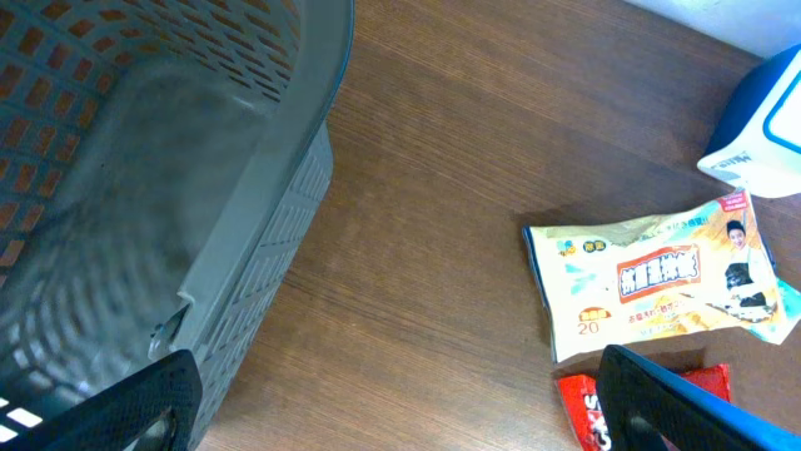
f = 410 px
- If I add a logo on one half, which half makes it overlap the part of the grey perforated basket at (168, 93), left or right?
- Left
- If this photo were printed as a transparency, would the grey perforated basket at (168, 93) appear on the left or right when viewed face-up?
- Left
